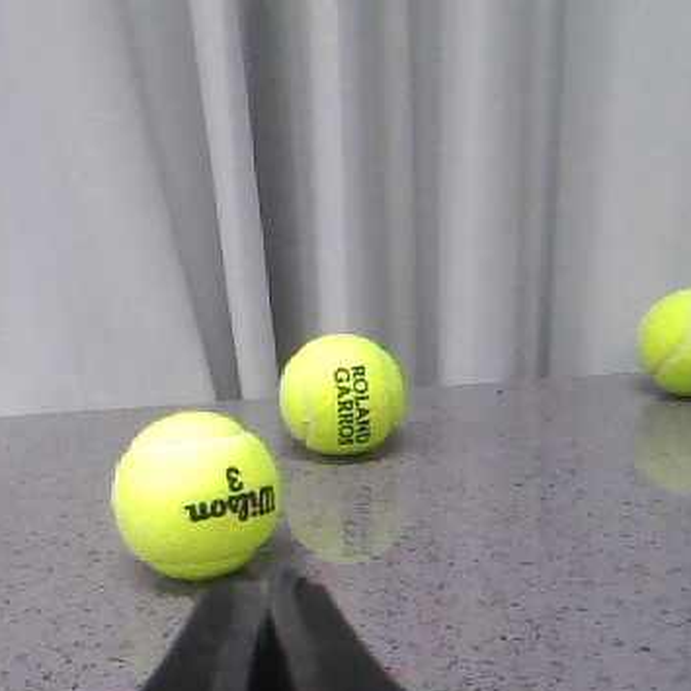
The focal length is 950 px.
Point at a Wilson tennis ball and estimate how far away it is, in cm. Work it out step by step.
Pixel: (196, 483)
Edge pixels: (112, 495), (280, 495)
Size in the image = 280 − 112 = 168 px
Physical size ≈ 6.6 cm
Distance from the camera = focal length × physical size / size in the image = 950 × 6.6 / 168 = 37.3 cm
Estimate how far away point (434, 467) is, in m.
0.50
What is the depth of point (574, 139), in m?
0.63
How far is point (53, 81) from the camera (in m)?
0.60
